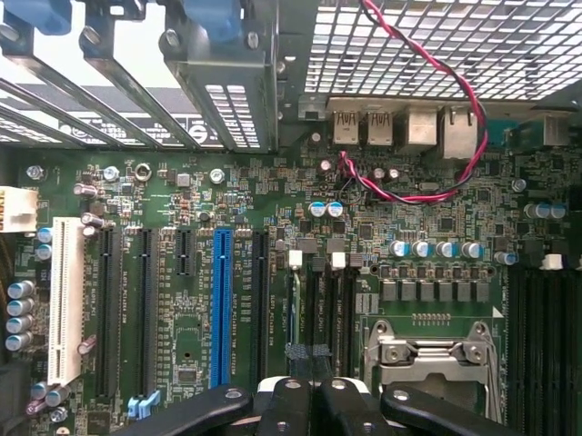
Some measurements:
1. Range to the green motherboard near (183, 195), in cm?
20.0
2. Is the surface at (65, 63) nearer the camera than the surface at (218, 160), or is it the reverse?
surface at (65, 63)
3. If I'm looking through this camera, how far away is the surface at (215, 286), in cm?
19.3
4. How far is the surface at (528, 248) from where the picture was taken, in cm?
19.9
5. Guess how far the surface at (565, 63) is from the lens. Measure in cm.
13.1
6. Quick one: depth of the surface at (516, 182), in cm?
20.3
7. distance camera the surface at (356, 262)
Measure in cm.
18.2
